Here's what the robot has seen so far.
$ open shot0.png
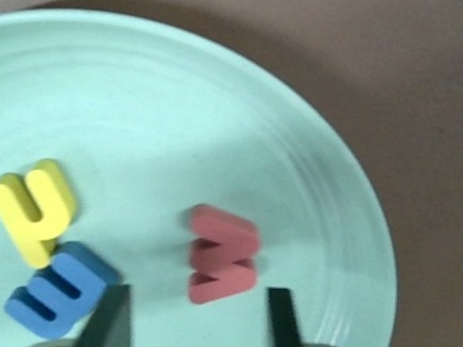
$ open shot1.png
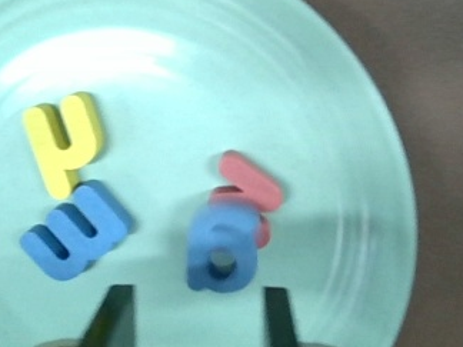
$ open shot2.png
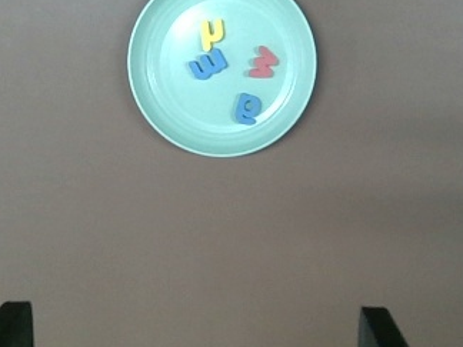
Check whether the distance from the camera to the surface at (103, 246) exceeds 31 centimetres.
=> yep
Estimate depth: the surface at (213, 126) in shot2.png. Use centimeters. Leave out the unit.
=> 61.2
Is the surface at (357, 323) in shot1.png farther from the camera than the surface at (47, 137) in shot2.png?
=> nope
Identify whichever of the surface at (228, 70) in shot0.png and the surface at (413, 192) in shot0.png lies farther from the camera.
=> surface at (413, 192) in shot0.png
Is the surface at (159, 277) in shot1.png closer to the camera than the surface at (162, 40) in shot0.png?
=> nope
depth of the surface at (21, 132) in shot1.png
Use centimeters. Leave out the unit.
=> 19.7
